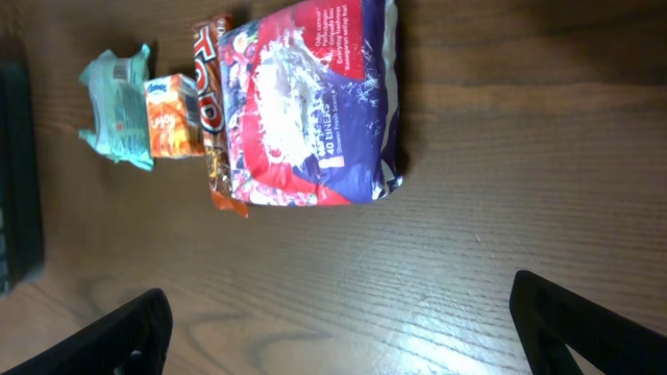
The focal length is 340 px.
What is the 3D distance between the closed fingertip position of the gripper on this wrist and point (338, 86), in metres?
0.137

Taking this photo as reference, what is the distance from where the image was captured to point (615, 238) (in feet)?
0.615

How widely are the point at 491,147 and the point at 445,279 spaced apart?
9.4 cm

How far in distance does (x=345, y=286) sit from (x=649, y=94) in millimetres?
223

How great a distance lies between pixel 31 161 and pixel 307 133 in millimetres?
507

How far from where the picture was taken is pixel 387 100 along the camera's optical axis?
20.0cm

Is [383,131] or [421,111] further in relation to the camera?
[421,111]

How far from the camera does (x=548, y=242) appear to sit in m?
0.203

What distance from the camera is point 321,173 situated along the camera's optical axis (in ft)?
0.683

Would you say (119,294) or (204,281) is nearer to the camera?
(204,281)

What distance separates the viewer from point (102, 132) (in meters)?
0.332

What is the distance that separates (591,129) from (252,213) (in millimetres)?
255

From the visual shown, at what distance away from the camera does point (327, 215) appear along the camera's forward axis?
27.2 centimetres

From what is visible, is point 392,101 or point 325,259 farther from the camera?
point 325,259

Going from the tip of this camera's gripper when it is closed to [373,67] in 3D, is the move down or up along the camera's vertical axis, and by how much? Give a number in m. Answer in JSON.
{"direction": "up", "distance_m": 0.103}

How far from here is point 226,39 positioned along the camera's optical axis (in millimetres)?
235

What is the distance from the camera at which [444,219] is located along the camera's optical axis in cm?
23.0

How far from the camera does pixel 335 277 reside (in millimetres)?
274

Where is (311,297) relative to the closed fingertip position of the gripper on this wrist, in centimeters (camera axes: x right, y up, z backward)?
(-1.6, -6.0, -19.2)

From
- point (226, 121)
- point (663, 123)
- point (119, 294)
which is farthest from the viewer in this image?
point (119, 294)

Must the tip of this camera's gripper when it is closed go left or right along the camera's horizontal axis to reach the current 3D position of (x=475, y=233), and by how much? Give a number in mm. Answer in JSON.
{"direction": "right", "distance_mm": 96}

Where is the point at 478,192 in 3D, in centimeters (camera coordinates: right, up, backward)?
(9.6, -0.4, -21.8)

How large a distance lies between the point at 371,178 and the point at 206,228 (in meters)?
0.210

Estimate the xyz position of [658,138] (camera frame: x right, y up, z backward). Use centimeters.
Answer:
(17.2, 2.5, -17.6)

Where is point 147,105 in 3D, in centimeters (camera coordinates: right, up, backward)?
(-17.4, 7.6, -31.9)

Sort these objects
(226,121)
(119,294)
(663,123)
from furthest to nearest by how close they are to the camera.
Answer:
(119,294)
(226,121)
(663,123)

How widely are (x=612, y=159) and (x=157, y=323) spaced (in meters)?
0.229
